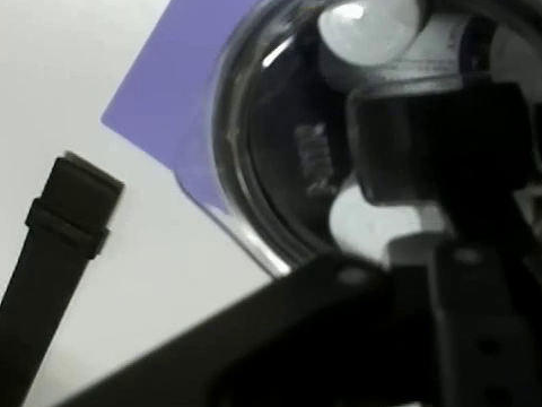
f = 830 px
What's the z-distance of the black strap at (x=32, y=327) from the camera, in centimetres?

About 35.9 cm.

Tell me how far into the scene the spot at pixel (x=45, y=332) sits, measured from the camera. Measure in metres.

About 0.358 m.

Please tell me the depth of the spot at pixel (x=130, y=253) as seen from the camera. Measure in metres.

About 0.329 m.

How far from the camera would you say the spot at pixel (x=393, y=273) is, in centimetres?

About 13.2 cm.

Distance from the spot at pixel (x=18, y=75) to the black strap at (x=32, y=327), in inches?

About 4.4 in.

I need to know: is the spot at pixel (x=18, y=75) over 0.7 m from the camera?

No.

